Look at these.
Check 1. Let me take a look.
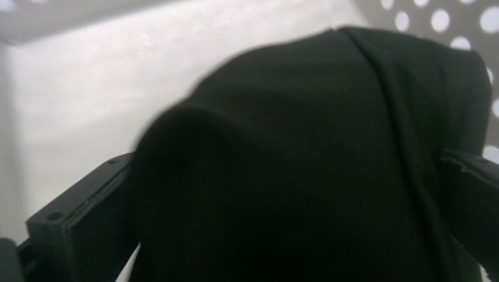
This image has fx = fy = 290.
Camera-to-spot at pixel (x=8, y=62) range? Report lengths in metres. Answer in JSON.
{"value_m": 0.150}
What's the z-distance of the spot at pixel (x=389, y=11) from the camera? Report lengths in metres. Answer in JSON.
{"value_m": 0.145}
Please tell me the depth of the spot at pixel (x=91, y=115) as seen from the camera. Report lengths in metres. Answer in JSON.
{"value_m": 0.144}
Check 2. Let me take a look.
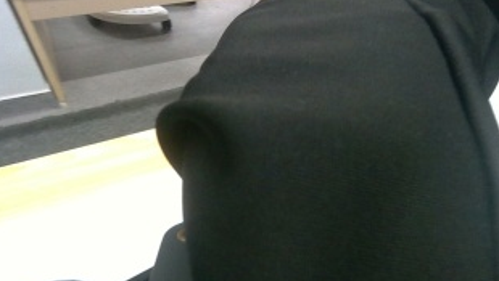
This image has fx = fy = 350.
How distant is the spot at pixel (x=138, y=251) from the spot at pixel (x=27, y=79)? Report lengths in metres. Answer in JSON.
{"value_m": 1.212}
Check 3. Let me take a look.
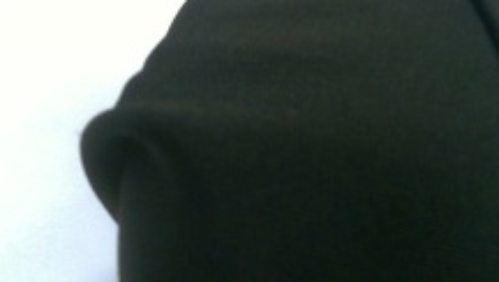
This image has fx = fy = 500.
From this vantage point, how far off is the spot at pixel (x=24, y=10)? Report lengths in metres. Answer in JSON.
{"value_m": 0.255}
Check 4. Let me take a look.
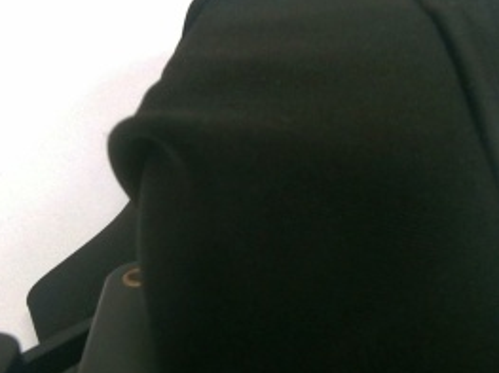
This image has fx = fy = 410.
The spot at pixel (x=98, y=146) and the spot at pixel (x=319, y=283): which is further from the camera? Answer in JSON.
{"value": "spot at pixel (x=98, y=146)"}
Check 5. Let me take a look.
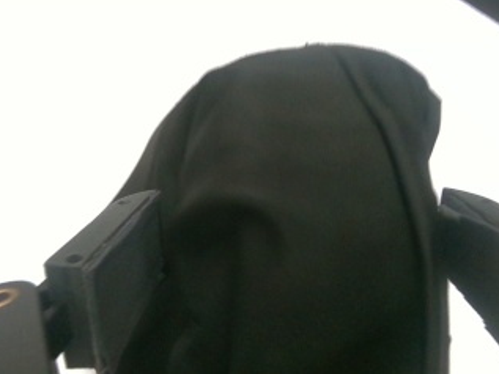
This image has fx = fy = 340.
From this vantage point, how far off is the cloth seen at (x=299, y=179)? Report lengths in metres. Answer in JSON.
{"value_m": 0.089}
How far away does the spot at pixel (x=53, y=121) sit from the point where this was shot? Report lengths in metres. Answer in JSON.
{"value_m": 0.182}
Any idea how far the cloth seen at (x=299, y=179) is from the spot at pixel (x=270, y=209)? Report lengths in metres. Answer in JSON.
{"value_m": 0.012}
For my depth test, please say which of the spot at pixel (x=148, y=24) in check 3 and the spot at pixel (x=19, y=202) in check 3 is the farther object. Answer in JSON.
{"value": "spot at pixel (x=148, y=24) in check 3"}
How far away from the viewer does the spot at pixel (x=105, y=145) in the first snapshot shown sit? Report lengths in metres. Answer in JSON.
{"value_m": 0.139}
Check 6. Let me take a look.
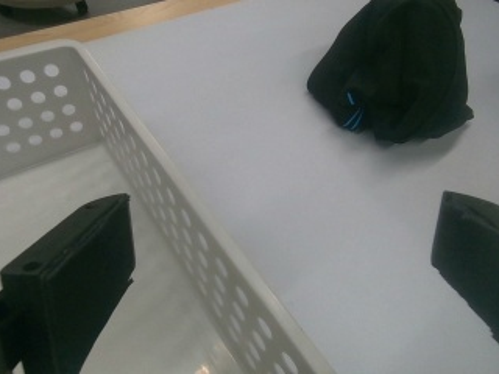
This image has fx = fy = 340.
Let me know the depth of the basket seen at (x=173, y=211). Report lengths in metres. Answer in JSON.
{"value_m": 0.172}
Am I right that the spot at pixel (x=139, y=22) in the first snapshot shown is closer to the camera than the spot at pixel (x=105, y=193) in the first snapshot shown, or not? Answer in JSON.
{"value": false}
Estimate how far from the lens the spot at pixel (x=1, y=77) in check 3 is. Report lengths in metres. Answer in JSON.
{"value_m": 0.229}
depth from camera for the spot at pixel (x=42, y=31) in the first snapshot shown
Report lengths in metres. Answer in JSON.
{"value_m": 0.156}
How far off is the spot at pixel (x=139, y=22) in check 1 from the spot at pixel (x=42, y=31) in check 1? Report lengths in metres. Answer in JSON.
{"value_m": 0.050}
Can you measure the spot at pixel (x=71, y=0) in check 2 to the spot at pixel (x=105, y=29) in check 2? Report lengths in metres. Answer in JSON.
{"value_m": 0.608}
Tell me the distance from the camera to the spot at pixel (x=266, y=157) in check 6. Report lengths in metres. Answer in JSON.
{"value_m": 0.281}
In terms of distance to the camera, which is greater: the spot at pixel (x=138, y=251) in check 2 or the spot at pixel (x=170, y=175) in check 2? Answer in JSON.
{"value": "spot at pixel (x=170, y=175) in check 2"}
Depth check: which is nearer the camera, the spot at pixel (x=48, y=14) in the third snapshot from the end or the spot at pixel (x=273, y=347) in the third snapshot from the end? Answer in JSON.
{"value": "spot at pixel (x=273, y=347) in the third snapshot from the end"}
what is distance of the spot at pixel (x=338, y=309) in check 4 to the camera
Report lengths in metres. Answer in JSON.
{"value_m": 0.062}
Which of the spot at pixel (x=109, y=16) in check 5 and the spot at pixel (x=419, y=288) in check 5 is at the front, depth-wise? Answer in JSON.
{"value": "spot at pixel (x=419, y=288) in check 5"}
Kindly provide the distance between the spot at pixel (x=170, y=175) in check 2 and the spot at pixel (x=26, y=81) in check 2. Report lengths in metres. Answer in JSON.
{"value_m": 1.162}
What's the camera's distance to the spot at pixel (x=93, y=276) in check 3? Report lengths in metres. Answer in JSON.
{"value_m": 0.182}
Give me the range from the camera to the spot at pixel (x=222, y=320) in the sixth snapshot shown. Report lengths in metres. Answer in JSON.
{"value_m": 0.177}
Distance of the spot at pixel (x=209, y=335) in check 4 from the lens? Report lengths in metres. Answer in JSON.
{"value_m": 0.063}
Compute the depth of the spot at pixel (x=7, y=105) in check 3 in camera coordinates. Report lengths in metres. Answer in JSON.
{"value_m": 0.220}
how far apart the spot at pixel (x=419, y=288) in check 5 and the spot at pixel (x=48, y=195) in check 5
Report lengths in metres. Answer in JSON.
{"value_m": 0.157}
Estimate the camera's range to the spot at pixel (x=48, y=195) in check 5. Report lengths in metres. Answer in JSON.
{"value_m": 0.160}
